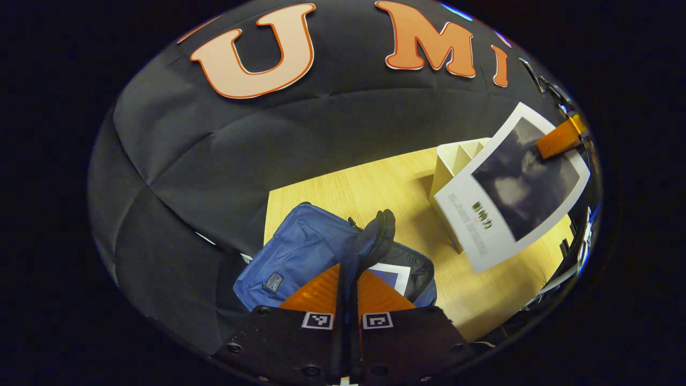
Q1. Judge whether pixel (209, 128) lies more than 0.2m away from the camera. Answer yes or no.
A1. yes

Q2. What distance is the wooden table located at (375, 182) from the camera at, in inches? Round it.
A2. 23in

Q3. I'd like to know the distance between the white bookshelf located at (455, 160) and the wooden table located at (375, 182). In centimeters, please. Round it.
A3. 29cm

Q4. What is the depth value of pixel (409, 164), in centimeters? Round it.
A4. 61cm

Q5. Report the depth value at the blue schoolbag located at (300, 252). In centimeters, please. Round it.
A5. 34cm

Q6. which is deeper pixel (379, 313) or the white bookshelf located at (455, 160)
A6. the white bookshelf located at (455, 160)

